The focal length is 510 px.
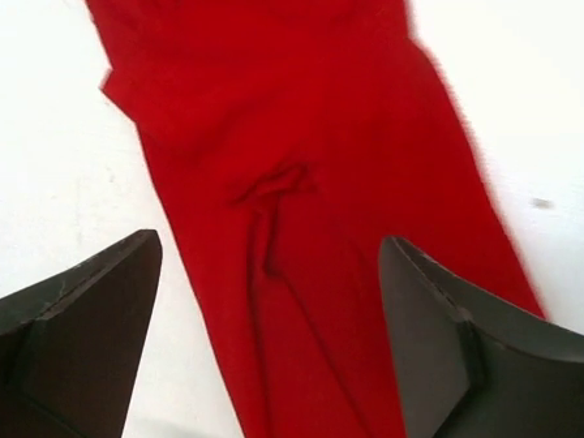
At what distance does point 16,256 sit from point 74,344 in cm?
40.4

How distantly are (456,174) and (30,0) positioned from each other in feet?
1.235

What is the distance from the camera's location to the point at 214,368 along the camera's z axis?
39.9cm

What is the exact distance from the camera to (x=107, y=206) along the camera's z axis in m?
0.415

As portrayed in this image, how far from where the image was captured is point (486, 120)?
0.324m

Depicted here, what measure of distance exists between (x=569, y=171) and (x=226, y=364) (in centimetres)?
27.3

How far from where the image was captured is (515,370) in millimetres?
66

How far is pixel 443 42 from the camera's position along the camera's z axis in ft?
1.075

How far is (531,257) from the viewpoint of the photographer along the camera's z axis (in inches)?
12.80

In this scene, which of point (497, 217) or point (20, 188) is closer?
point (497, 217)

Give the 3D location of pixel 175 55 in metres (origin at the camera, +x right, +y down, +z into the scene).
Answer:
(-0.090, -0.126, 0.384)

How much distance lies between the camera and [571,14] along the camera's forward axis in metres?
0.304

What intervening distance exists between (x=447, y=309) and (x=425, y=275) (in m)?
0.018

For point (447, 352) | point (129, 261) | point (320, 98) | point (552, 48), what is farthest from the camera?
point (320, 98)

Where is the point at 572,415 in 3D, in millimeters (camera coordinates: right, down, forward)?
(31, 22, 57)

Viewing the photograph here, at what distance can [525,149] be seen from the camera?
0.319 meters

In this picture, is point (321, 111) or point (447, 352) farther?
point (321, 111)

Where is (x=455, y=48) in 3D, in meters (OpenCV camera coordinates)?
(0.106, -0.111, 0.326)

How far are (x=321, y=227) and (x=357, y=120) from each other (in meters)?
0.078

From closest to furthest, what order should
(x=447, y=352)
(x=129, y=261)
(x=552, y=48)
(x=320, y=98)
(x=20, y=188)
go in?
(x=447, y=352) → (x=129, y=261) → (x=552, y=48) → (x=320, y=98) → (x=20, y=188)

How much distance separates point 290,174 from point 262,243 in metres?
0.054

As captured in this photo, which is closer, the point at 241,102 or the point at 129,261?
the point at 129,261

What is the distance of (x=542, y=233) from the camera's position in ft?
1.056
